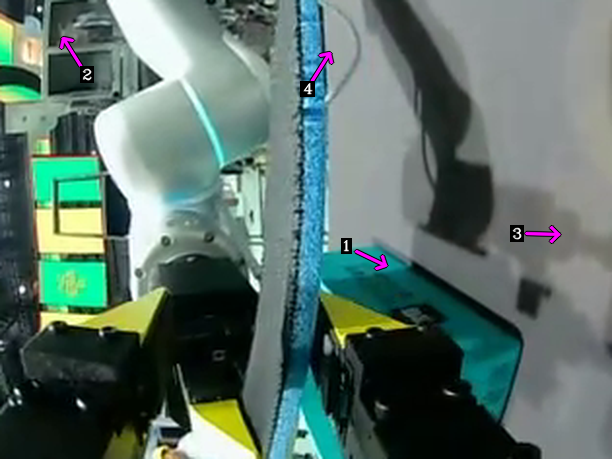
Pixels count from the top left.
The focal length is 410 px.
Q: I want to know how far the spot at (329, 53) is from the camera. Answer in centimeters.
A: about 82.2 cm
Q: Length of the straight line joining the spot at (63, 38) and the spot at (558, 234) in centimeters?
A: about 237.3 cm
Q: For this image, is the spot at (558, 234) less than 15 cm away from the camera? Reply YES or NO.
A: NO
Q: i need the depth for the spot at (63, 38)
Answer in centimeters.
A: about 178.8 cm
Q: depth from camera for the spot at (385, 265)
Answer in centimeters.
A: about 61.1 cm
